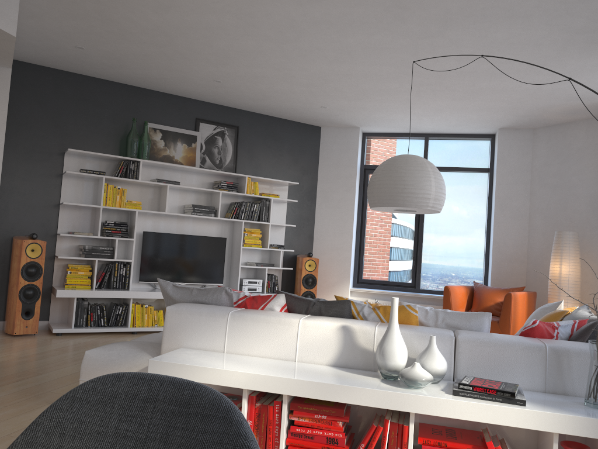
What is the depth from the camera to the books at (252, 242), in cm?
707.8
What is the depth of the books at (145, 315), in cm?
620.6
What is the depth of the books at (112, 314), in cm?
604.0
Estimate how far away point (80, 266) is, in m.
5.975
